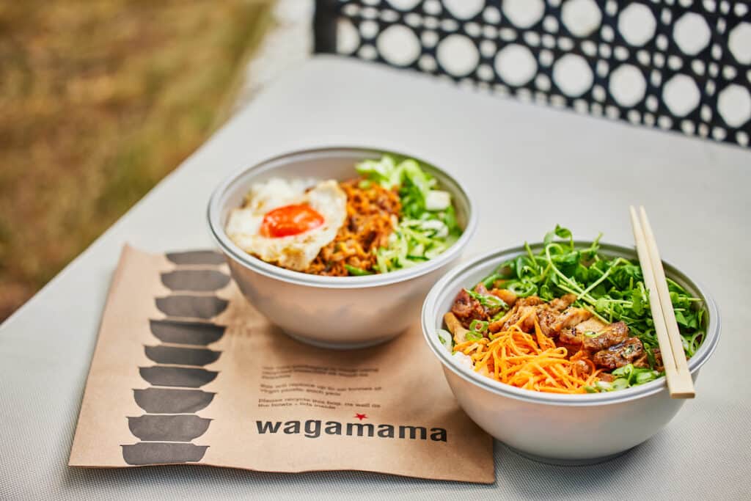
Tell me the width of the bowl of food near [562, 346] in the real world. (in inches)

6.7

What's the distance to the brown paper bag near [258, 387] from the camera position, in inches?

29.9

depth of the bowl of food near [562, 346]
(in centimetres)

69.2

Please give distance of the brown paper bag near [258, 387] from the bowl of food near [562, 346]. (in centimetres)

20.7

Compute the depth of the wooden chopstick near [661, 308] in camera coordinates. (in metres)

0.681

